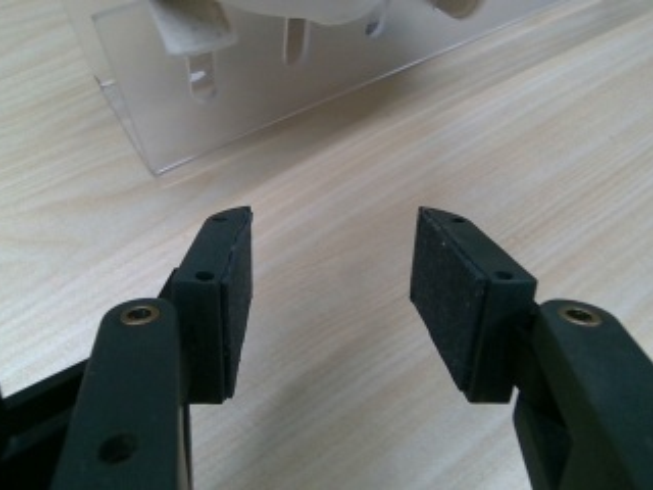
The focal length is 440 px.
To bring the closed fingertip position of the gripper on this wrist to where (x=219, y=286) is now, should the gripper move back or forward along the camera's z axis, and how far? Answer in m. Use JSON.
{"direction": "back", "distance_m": 0.031}

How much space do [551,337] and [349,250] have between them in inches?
3.99

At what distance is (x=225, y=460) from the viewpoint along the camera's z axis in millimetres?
125

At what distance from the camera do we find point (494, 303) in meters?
0.079

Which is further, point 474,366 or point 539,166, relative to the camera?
point 539,166

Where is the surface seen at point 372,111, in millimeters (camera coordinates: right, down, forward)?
(21, -62, 207)

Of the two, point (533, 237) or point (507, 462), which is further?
point (533, 237)

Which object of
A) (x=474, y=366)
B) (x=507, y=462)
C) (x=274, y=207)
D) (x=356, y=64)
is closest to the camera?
(x=474, y=366)

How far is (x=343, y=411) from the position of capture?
0.135 meters

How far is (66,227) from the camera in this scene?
0.538 feet

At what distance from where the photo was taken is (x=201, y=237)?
92 millimetres

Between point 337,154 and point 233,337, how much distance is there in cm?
12.5

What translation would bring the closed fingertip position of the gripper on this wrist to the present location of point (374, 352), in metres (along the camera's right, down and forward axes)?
(0.016, 0.040, 0.038)

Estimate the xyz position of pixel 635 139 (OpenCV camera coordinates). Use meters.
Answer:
(0.140, -0.048, 0.207)

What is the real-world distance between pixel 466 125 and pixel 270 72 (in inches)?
3.66

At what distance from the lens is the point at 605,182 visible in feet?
0.628

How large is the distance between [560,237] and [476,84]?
90 mm

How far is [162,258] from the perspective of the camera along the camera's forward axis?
0.524 feet

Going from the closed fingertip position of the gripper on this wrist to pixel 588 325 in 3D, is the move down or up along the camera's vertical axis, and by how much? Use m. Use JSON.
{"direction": "down", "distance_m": 0.017}

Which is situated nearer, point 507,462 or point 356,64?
point 507,462

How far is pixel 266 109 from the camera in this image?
0.186 m

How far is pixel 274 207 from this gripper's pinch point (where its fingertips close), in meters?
0.071

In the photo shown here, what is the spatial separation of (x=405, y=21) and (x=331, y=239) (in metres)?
0.104

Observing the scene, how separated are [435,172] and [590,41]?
139 mm

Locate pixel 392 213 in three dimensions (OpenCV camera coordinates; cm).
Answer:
(2.6, -1.3, 17.7)

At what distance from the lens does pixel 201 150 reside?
0.596 ft

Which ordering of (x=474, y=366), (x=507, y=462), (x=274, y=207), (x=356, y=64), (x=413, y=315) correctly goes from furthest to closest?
(x=356, y=64) > (x=274, y=207) > (x=413, y=315) > (x=507, y=462) > (x=474, y=366)
